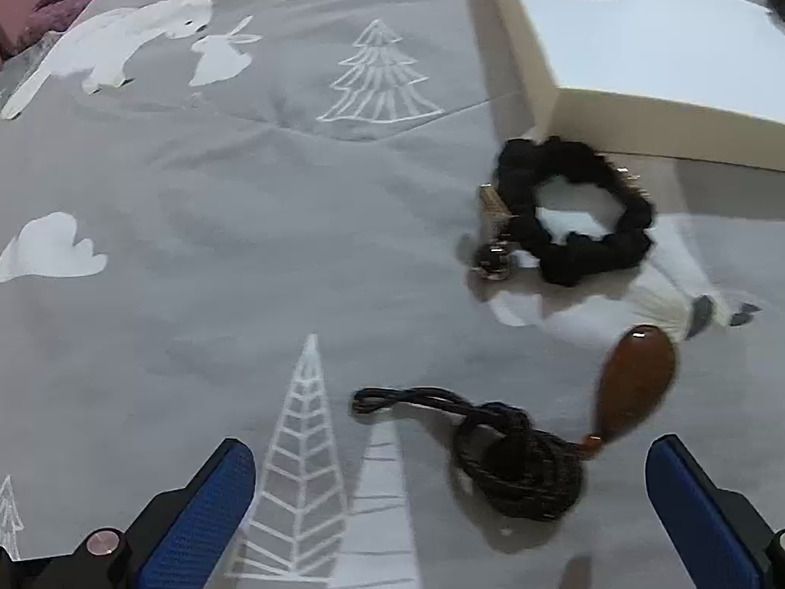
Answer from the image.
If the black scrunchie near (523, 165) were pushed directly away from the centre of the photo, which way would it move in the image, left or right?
right
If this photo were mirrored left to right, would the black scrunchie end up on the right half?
no
